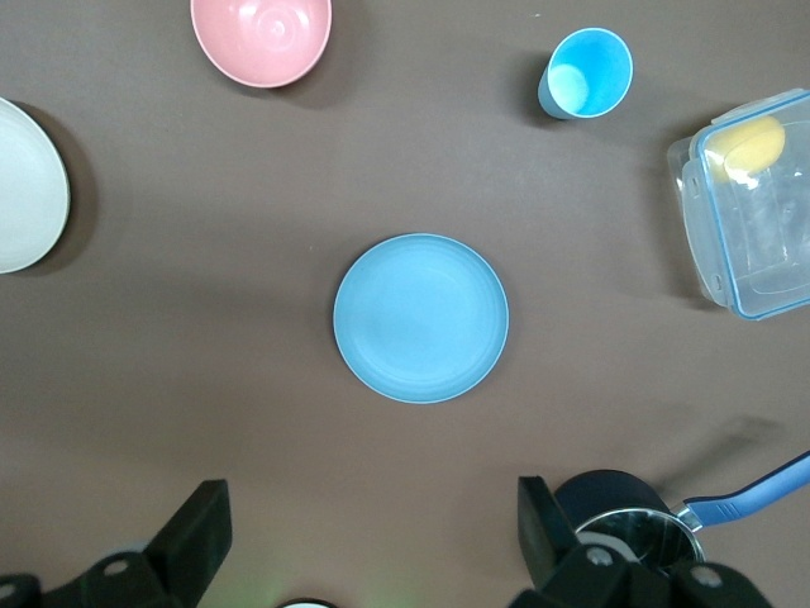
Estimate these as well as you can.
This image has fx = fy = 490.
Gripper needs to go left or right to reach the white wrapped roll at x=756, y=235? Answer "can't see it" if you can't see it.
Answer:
can't see it
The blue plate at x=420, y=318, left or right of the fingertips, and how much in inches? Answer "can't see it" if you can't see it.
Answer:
Estimate: 1.2 inches right.
